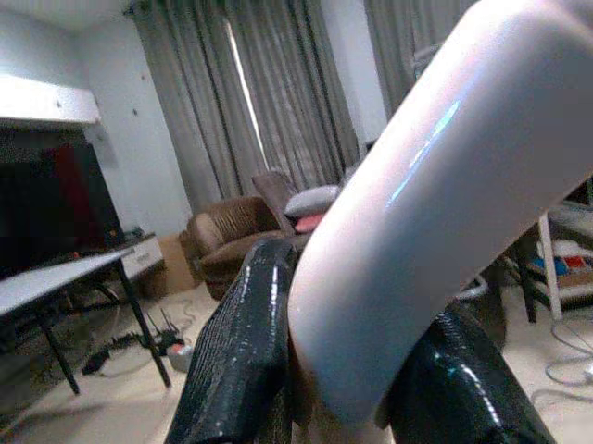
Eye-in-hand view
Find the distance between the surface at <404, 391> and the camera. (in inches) It's roughly 2.4in from the lens.
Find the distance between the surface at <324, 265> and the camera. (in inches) It's roughly 2.4in from the lens.
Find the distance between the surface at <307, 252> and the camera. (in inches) It's roughly 2.6in from the lens.
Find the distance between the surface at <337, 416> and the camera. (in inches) It's roughly 2.5in from the lens.
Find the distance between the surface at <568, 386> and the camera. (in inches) It's roughly 38.0in from the lens.
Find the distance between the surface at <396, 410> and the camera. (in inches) It's roughly 2.5in from the lens.
